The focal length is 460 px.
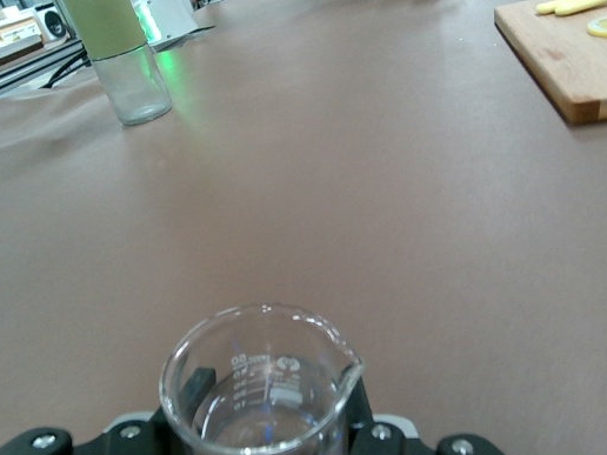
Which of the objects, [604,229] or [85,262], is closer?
[604,229]

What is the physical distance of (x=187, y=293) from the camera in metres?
0.260

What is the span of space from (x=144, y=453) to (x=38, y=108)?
2.793ft

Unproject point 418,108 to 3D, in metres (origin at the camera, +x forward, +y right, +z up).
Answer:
(0.400, 0.101, 0.105)

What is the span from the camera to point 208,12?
1.409 metres

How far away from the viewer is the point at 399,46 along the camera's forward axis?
579 millimetres

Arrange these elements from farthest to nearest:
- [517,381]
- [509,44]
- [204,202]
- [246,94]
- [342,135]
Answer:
[246,94] → [509,44] → [342,135] → [204,202] → [517,381]

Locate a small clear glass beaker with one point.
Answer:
(262, 396)

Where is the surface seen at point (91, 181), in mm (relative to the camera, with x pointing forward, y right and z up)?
(444, -208, 45)

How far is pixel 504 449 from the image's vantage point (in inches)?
5.83

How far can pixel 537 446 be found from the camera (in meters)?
0.146

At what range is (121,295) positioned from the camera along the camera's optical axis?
27.3 centimetres

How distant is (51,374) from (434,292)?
0.196 metres

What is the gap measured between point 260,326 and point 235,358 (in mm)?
13

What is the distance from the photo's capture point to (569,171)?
26.7cm

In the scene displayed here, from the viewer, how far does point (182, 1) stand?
1.040 meters

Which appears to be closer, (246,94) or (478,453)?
(478,453)
